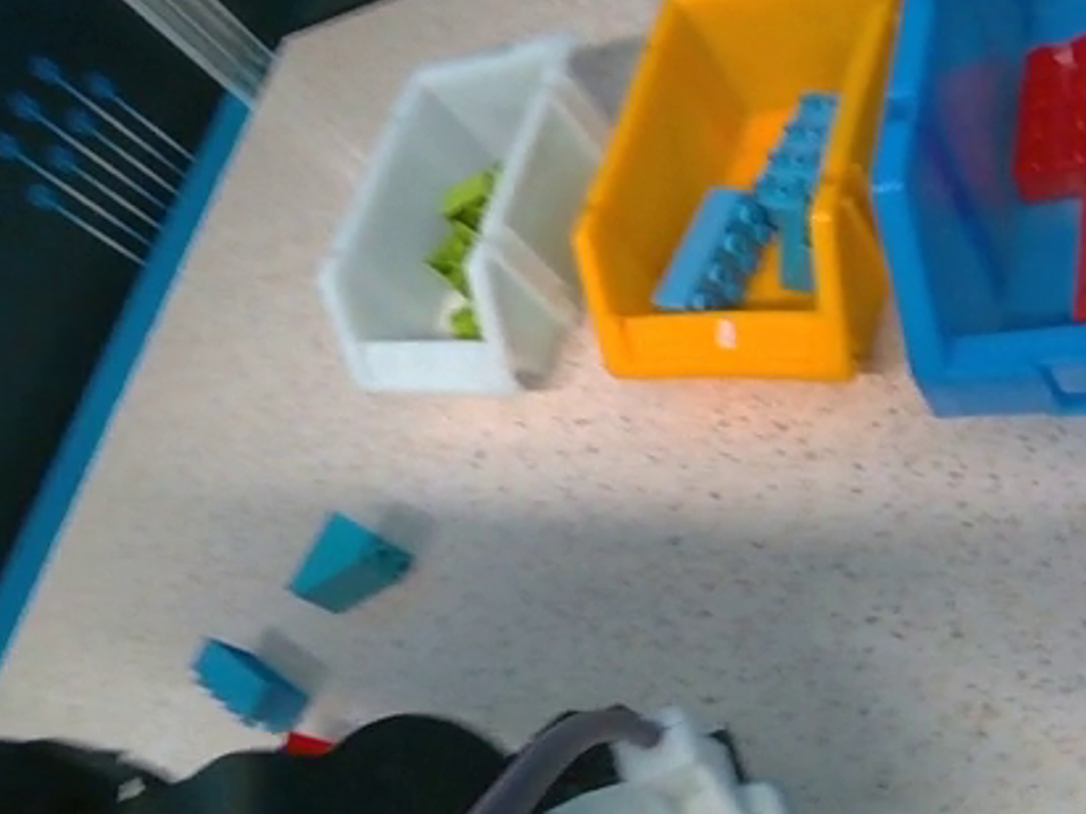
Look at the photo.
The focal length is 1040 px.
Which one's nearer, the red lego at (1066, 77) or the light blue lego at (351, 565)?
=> The red lego.
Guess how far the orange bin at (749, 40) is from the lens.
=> ~47.9 cm.
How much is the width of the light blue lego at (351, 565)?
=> ~4.0 cm.
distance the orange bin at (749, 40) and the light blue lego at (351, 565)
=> ~31.4 cm.
